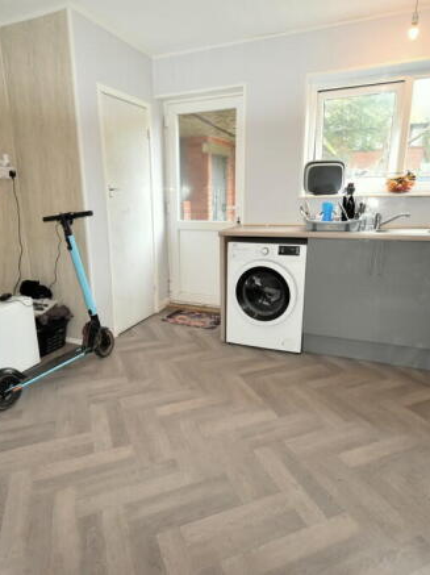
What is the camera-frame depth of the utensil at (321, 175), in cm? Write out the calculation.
Opposite edges: (303, 178), (344, 178)
Real size across the line of sight ~ 36.1 cm
Size in the image = 344 - 303 = 41 px
Focal length ~ 360 px
Distance from the camera = focal length * real size / size in the image = 360 * 36.1 / 41 = 317.0 cm
